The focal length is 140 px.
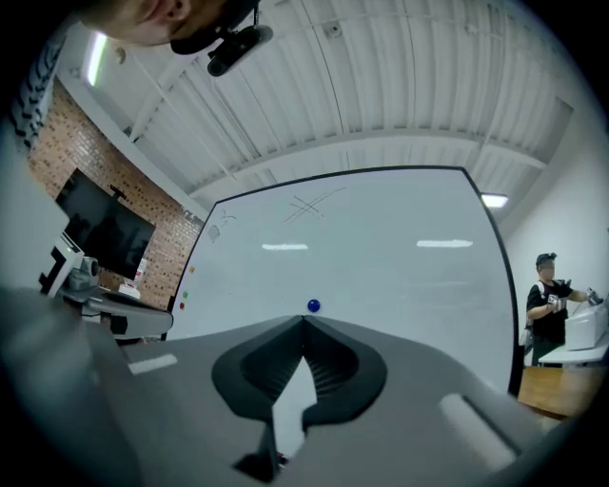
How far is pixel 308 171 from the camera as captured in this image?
196.2 centimetres

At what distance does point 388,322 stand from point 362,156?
6.652ft

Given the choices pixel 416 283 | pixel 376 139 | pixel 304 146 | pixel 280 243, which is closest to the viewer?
pixel 416 283

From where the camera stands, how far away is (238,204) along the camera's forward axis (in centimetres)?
66.2

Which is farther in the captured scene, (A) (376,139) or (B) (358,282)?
(A) (376,139)

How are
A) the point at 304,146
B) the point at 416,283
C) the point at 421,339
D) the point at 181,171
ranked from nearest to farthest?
the point at 421,339
the point at 416,283
the point at 304,146
the point at 181,171

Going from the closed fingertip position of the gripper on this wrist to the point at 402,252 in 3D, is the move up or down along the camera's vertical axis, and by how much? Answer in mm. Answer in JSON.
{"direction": "up", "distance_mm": 28}

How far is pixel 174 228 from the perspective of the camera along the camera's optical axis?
2.035m

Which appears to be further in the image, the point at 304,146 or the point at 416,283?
the point at 304,146

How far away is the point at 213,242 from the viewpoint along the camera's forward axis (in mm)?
592

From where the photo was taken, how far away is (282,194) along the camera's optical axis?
22.52 inches

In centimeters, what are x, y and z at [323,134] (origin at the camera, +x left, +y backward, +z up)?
(-20.6, -148.2, 128.9)

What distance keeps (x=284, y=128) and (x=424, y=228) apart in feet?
6.002

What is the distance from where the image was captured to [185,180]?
2.110 m

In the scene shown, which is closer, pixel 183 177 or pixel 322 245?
pixel 322 245

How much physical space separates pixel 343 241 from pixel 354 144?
1553 mm

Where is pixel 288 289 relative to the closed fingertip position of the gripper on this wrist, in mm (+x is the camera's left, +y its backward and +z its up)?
(37, -255, -71)

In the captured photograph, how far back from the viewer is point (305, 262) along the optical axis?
0.385 m

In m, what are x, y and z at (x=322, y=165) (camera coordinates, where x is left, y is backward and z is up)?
(-0.225, -1.843, 1.067)

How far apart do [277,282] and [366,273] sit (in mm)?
233

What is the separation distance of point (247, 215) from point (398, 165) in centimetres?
210.9

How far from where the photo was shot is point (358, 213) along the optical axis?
40.2 cm

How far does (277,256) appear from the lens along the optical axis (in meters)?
0.427

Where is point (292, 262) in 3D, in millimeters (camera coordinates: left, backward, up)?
(37, -398, -56)

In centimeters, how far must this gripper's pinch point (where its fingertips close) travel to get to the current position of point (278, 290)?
28.3

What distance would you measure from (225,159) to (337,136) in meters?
1.627

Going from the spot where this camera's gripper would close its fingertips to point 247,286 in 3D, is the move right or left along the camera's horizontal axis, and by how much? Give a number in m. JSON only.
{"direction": "left", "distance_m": 0.169}
